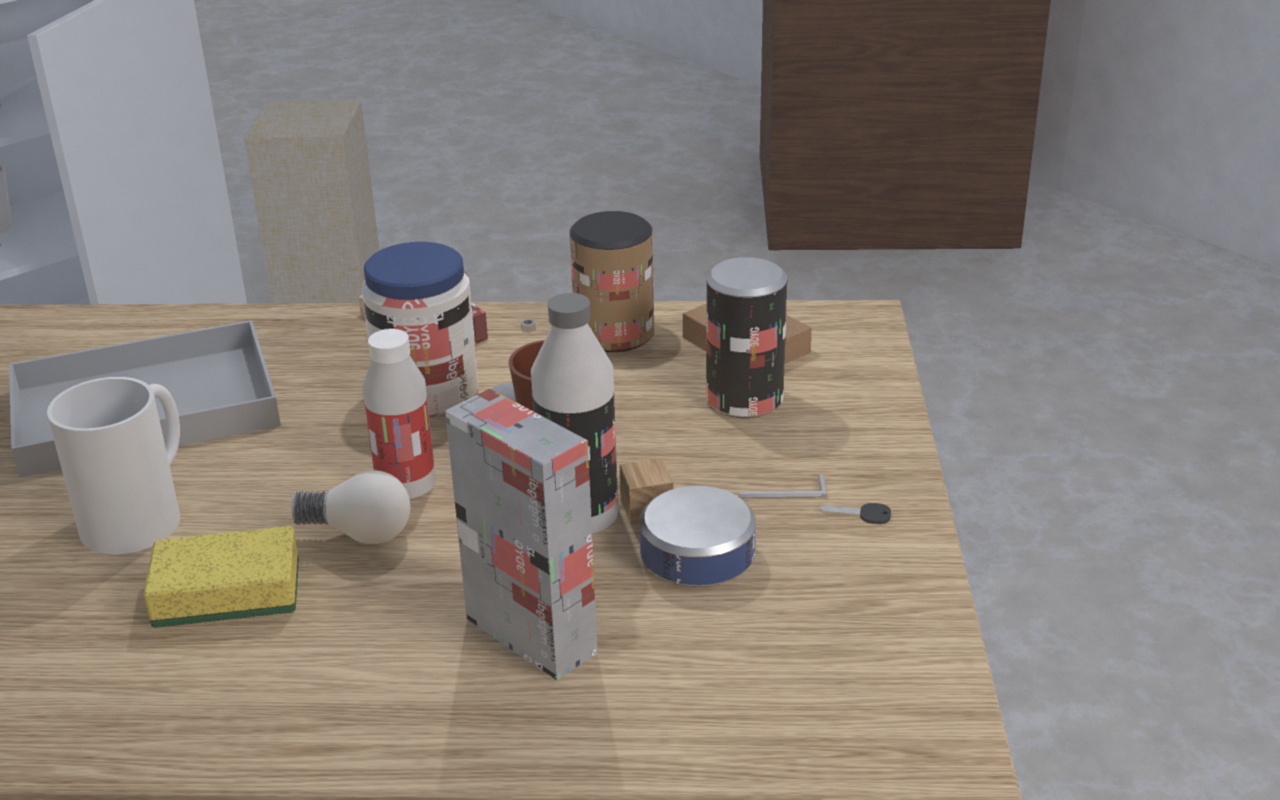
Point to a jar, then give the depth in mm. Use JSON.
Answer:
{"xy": [428, 314], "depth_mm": 1251}

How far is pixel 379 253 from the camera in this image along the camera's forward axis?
1.29m

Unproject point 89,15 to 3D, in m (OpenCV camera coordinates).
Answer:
(-0.748, -0.522, 2.091)

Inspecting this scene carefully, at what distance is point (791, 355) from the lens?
1.37 meters

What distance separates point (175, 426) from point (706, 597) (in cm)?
44.4

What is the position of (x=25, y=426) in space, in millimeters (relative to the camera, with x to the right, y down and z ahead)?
(-520, 22, 1303)

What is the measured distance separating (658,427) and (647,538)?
7.82 inches

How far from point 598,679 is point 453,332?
0.37 metres

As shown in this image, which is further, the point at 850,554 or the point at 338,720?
the point at 850,554

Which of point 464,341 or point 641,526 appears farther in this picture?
point 464,341

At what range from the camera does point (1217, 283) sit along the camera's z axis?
137.63 inches

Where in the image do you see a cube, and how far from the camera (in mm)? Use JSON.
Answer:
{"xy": [642, 485], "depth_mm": 1154}

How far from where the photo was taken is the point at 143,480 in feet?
3.71

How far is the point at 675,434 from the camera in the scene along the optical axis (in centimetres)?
127.6

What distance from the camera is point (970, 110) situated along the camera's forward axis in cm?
348.7

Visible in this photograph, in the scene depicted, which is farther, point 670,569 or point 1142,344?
point 1142,344

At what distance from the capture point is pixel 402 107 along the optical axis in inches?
179.38

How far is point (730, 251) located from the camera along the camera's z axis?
12.103 feet

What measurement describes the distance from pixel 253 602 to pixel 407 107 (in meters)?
3.64
